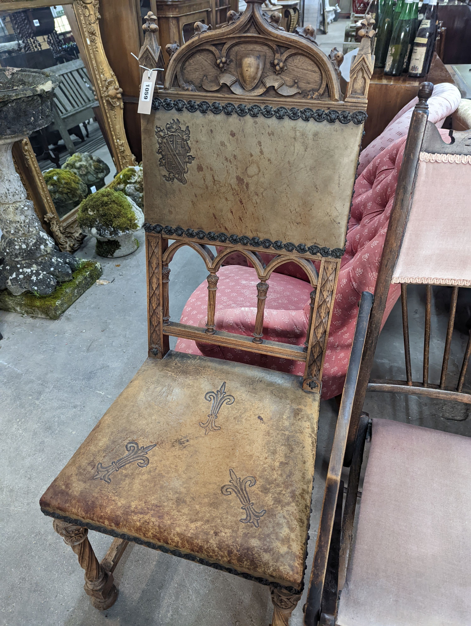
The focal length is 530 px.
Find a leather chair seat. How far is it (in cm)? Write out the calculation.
Pixel: (202, 466)
Opposite edges: (71, 460), (313, 473)
Size in pixels = sqrt((313 - 71)**2 + (473 - 460)**2) = 242 px
True size ~ 46.1 cm
Depth = focal length * true size / size in pixels = 530 * 46.1 / 242 = 101.0 cm
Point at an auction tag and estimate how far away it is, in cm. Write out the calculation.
Pixel: (147, 92)
Opposite edges: (143, 113), (151, 71)
Size in pixels = sqrt((151 - 143)**2 + (113 - 71)**2) = 43 px
True size ~ 8.1 cm
Depth = focal length * true size / size in pixels = 530 * 8.1 / 43 = 99.8 cm
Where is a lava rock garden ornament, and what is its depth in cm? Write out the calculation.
Pixel: (111, 222)
Opposite edges: (94, 193), (130, 253)
Size in pixels = sqrt((130 - 94)**2 + (253 - 193)**2) = 70 px
True size ~ 31.2 cm
Depth = focal length * true size / size in pixels = 530 * 31.2 / 70 = 236.2 cm
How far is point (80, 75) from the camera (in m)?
2.566
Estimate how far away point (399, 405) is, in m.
1.689
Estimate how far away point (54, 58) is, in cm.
232.9
